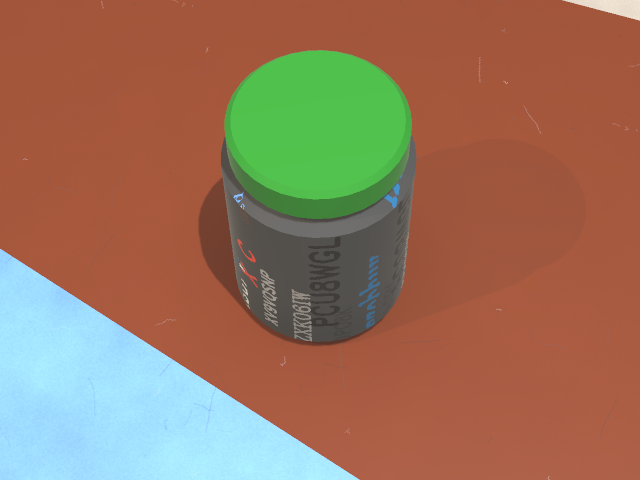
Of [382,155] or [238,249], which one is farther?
[238,249]

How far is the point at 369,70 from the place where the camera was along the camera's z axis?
385mm

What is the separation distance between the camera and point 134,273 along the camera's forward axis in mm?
459

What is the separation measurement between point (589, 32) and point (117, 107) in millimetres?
209

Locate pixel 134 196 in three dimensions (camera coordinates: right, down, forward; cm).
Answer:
(-7.5, -1.8, 47.8)

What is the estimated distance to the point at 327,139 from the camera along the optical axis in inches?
14.58

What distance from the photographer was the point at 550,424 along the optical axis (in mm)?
424

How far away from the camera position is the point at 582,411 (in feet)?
1.40

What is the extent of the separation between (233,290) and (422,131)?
10.7 centimetres

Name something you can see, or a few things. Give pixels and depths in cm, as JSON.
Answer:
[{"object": "jar", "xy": [319, 193], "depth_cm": 36.0}]

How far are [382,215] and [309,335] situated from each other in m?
0.07

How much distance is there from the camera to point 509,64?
0.51 m

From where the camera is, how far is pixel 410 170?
15.22 inches

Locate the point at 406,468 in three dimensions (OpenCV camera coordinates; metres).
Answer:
(0.030, 0.080, 0.416)

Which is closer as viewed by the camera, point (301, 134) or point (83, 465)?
point (301, 134)

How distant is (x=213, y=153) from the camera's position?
19.26 inches

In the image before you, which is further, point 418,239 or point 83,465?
point 418,239

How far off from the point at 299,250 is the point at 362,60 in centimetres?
6.6
